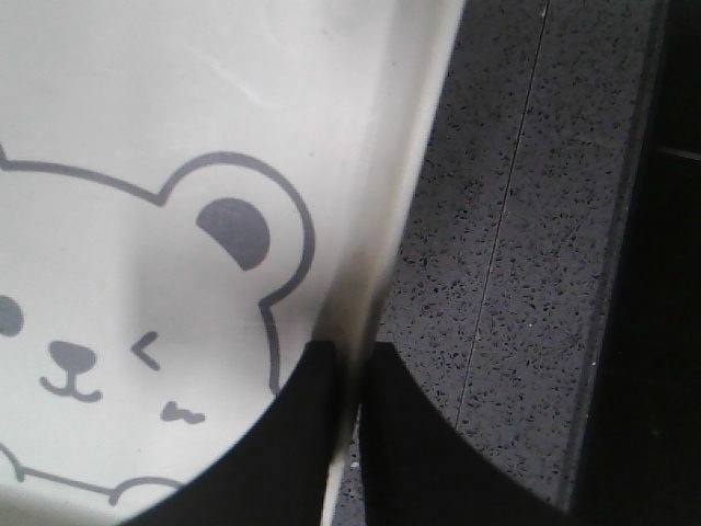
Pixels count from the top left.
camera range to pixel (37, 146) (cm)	12.1
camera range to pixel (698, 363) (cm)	26.8
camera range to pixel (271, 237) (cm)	12.1
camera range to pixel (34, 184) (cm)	12.3
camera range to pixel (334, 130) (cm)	11.8
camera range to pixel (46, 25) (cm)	11.4
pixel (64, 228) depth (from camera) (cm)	12.4
